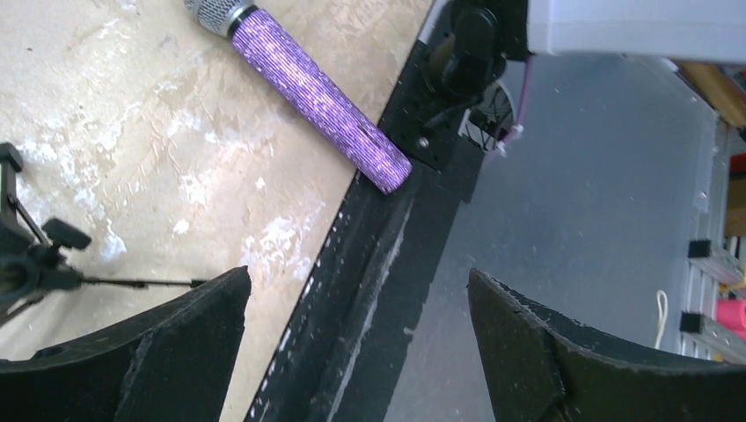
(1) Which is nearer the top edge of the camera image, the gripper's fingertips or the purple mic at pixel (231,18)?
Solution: The purple mic at pixel (231,18).
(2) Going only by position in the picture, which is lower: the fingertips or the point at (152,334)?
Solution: The point at (152,334).
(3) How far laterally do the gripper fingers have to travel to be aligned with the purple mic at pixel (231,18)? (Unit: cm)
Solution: 10.6 cm to the left.
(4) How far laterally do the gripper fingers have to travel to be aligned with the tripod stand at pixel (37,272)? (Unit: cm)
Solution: 15.4 cm to the left.
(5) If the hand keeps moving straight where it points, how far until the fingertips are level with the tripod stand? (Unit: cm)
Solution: ~1.7 cm.
